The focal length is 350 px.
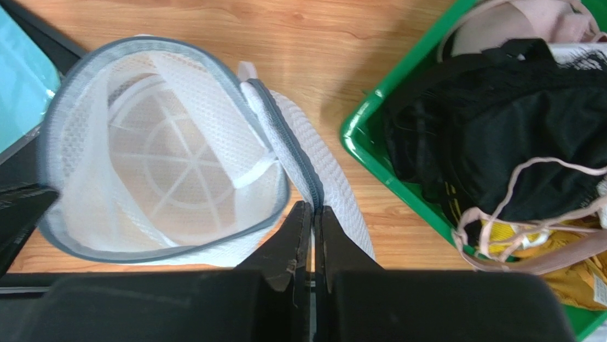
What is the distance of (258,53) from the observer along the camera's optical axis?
1.052 ft

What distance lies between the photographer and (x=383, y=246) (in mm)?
392

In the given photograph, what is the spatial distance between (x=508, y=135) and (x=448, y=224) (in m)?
0.104

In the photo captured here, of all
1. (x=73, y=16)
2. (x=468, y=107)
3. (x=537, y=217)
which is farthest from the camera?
(x=73, y=16)

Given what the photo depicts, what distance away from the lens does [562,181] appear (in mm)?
257

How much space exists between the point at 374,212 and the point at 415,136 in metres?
0.130

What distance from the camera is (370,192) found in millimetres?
371

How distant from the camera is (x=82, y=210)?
22.3 centimetres

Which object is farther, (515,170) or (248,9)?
(248,9)

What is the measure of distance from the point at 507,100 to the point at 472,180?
65mm

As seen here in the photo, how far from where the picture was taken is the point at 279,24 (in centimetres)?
31.5

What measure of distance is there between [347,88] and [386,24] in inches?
2.65

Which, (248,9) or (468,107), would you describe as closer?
(468,107)

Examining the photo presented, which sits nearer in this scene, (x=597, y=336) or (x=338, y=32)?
(x=338, y=32)

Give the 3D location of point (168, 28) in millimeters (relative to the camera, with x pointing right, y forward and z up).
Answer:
(-116, 308, 123)

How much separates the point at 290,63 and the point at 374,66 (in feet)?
0.262

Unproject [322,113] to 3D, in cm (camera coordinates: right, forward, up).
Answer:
(1.9, 34.1, 5.6)

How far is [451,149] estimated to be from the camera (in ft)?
0.869

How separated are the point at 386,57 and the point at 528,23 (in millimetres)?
117

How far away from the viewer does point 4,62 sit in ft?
0.980

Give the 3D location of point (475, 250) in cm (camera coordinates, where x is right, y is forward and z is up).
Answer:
(16.6, 33.3, -7.6)

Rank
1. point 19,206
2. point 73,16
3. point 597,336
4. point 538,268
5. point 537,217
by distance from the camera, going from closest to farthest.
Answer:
point 19,206 → point 537,217 → point 73,16 → point 538,268 → point 597,336

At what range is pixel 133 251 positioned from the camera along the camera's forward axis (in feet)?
0.744
